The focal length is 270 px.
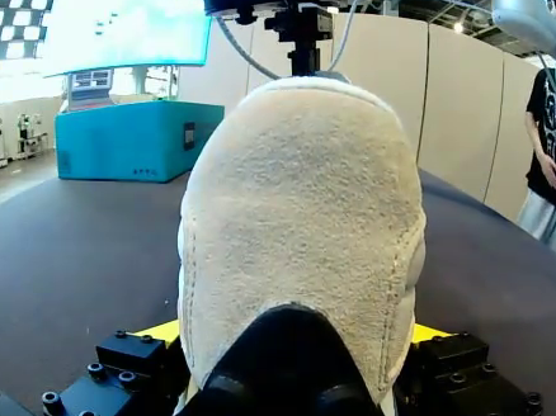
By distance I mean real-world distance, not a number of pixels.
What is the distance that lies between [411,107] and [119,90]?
3.104m

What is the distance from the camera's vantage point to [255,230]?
74 millimetres

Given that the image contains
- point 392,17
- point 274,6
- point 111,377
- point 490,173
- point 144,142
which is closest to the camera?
point 111,377

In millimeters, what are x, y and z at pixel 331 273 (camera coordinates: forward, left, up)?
(71, -15, -18)

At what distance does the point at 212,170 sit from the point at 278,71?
248.6 cm

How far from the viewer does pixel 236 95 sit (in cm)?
240.2

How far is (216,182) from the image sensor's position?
0.078 metres

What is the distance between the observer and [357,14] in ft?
5.780

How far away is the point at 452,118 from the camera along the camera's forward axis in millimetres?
1828

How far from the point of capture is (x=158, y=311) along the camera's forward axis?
0.151 meters

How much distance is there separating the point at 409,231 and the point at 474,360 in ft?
0.179

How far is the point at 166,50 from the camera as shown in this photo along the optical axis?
1268 mm

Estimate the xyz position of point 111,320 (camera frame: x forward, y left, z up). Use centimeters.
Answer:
(13.5, 10.7, -6.9)

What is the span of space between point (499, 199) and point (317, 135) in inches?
109.74

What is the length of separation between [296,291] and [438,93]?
93.74 inches

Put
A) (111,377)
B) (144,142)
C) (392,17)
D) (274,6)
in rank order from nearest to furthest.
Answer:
(111,377) < (274,6) < (144,142) < (392,17)

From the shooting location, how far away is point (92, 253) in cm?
20.6

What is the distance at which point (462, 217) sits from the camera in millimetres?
364

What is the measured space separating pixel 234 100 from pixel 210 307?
2.608 m

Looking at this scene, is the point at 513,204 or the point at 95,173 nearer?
the point at 95,173

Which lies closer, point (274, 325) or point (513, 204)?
point (274, 325)

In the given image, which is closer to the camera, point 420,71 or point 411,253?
point 411,253

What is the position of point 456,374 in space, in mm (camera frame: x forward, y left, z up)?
(59, -56, -53)
